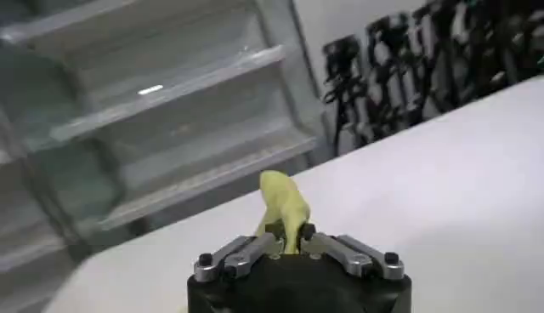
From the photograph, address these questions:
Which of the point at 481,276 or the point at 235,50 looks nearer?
the point at 481,276

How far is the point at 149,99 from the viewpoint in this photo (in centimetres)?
97.4

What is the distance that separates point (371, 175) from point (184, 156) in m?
1.074

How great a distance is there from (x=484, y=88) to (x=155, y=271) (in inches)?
57.67

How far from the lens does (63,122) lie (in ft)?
3.703

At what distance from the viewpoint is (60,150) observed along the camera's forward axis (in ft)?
3.451

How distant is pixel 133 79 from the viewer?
130.4 cm

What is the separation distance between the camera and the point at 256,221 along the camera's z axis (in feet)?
1.709

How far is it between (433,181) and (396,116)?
93.9 centimetres

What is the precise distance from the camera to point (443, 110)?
1381 millimetres

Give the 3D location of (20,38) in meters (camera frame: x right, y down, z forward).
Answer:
(-0.824, -0.397, 0.914)

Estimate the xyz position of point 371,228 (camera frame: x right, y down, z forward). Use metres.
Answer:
(0.137, 0.094, 0.387)

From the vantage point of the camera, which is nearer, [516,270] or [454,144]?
[516,270]

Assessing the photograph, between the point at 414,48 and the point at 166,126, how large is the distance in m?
1.350

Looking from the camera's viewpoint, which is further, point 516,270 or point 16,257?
point 16,257

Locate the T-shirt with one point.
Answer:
[285,206]

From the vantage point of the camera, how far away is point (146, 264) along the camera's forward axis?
510 millimetres

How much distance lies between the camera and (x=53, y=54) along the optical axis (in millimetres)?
1137
